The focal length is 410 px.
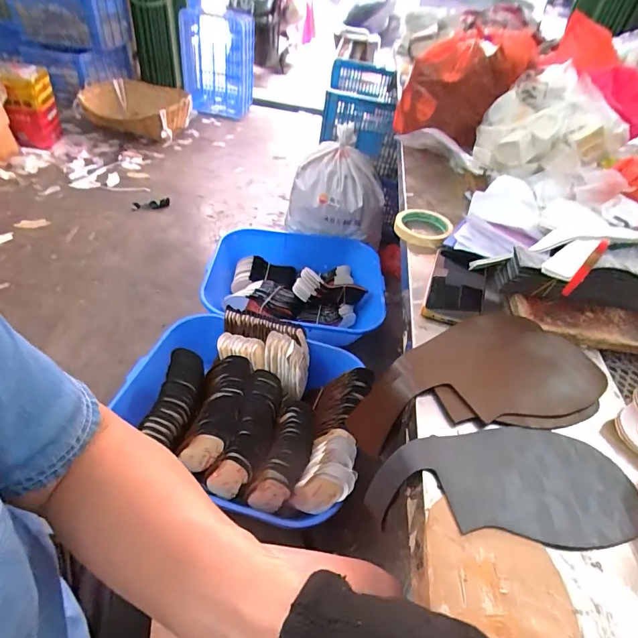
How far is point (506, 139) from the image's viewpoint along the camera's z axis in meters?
0.795

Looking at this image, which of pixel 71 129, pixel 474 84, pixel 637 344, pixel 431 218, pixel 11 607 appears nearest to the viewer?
pixel 11 607

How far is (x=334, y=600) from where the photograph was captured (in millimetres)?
187

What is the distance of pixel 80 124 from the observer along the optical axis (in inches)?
92.21

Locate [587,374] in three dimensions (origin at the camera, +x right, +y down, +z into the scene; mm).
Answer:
(309, 64, 477)

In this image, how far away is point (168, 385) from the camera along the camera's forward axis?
3.182ft

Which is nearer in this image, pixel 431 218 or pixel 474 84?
pixel 431 218

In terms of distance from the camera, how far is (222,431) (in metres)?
0.910

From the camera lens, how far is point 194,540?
0.741 ft

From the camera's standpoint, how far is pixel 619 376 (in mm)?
516

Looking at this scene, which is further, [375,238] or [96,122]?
[96,122]

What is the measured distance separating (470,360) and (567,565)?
0.203 metres

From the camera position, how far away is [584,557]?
33.3cm

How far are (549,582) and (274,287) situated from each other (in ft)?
4.248

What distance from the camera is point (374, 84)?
214.0 centimetres

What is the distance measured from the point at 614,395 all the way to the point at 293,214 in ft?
4.445

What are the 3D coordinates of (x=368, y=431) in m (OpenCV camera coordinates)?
(0.063, 0.143, 0.525)

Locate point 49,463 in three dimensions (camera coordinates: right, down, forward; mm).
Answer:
(-160, 86, 247)

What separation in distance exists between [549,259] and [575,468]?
0.246 metres

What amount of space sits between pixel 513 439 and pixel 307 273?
44.59 inches

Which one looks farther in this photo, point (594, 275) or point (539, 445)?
point (594, 275)

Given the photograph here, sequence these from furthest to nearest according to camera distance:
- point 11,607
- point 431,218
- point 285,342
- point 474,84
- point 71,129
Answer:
point 71,129, point 285,342, point 474,84, point 431,218, point 11,607

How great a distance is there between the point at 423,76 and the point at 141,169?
5.751 feet
